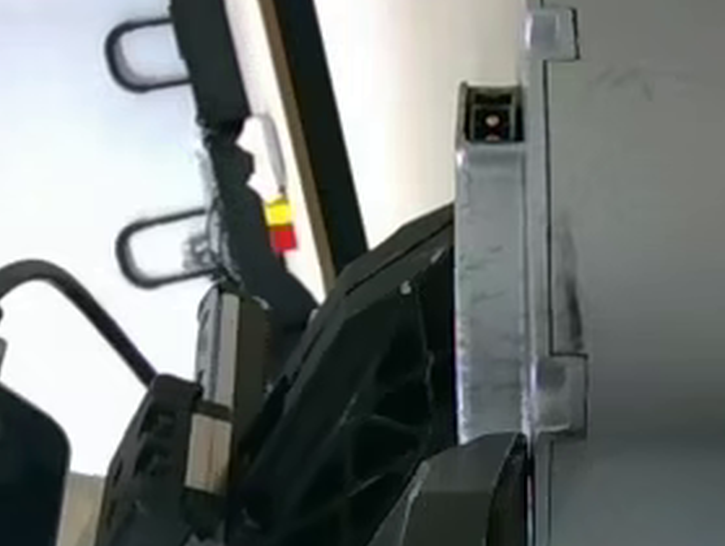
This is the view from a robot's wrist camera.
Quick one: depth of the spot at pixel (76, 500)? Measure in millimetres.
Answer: 195 mm
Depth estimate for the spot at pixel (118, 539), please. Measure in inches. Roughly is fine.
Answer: 7 in
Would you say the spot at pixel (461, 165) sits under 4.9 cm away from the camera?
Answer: nope
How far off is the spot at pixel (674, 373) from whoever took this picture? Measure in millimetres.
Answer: 88 mm
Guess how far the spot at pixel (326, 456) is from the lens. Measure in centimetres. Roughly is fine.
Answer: 16 cm
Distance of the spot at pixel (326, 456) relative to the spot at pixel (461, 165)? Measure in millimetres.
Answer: 69 mm
